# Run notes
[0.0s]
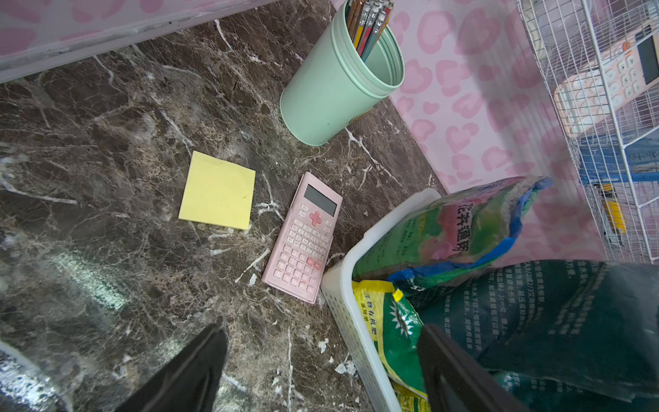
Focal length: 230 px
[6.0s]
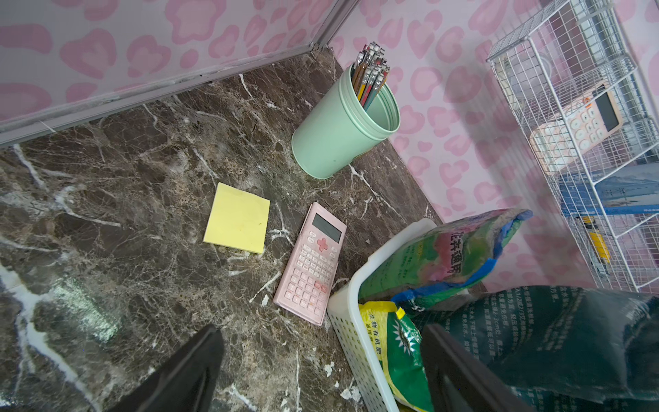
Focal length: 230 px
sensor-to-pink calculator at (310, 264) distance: 0.35 metres.
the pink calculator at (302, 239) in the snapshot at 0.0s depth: 0.32 metres.
